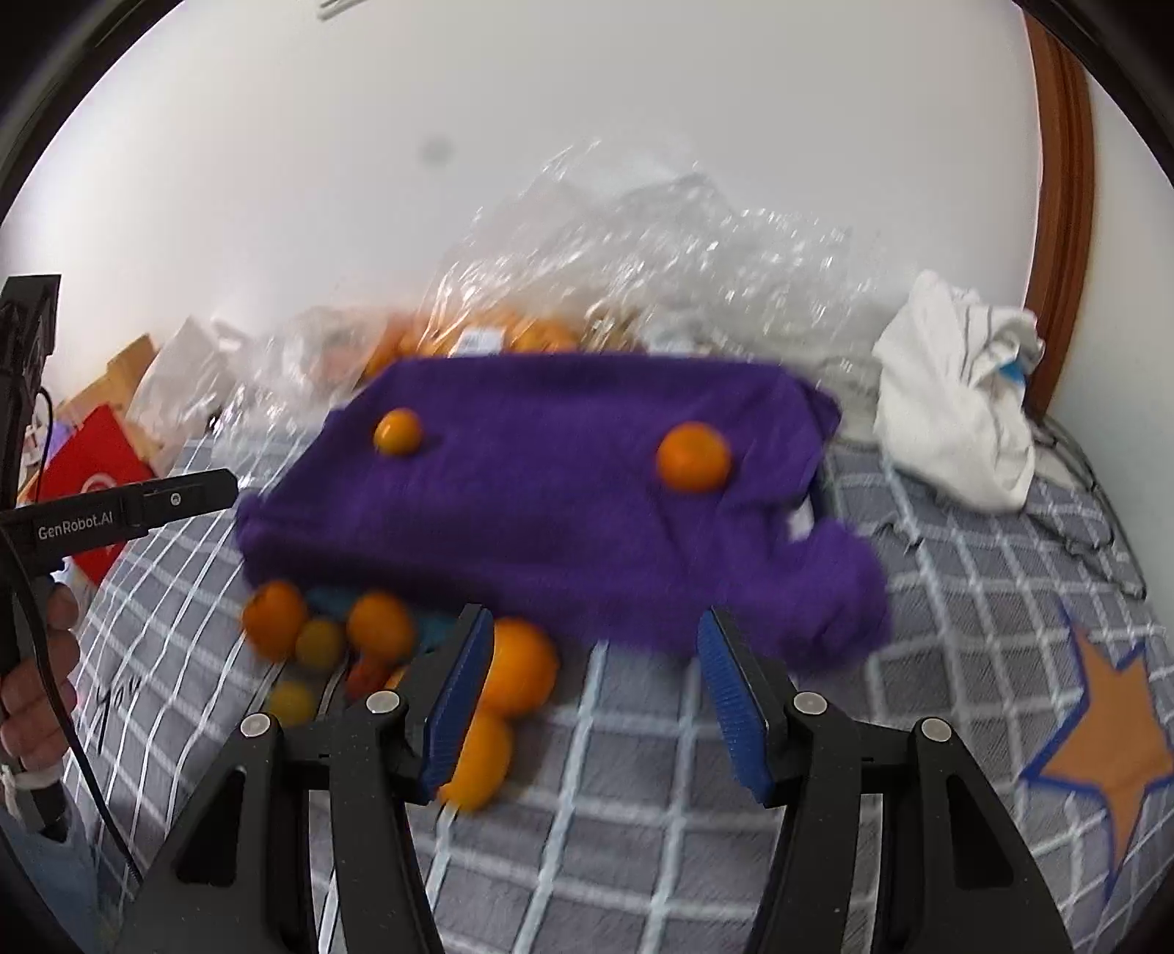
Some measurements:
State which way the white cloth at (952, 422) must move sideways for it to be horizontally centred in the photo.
Left
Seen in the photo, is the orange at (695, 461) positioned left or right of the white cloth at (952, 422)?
Left
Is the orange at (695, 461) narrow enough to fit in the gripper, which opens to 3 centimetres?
No
